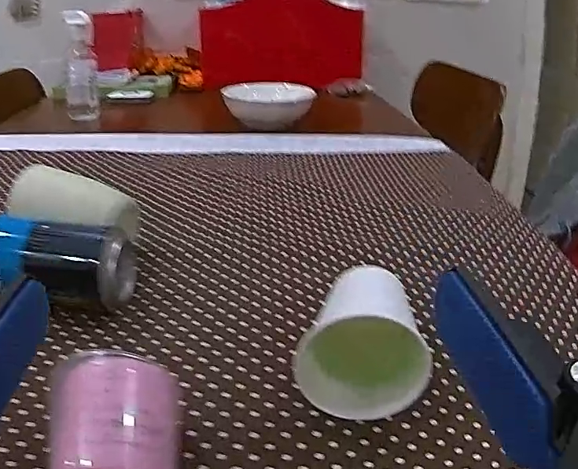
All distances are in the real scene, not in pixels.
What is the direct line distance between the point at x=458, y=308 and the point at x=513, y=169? Close to 164.7 cm.
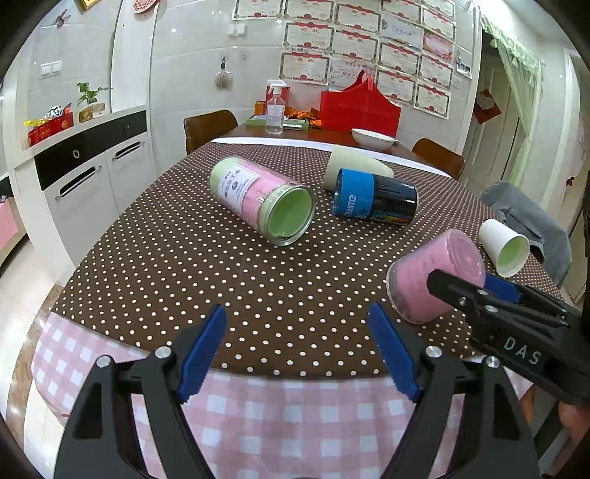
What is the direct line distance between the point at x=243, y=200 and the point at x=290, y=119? Close to 96.5 cm.
